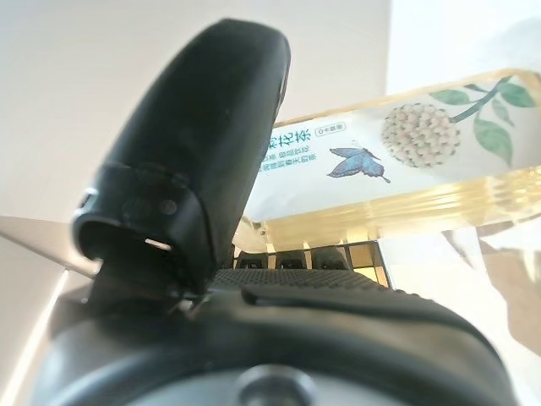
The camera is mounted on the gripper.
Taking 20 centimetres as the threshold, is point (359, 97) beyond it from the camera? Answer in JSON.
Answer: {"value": true}
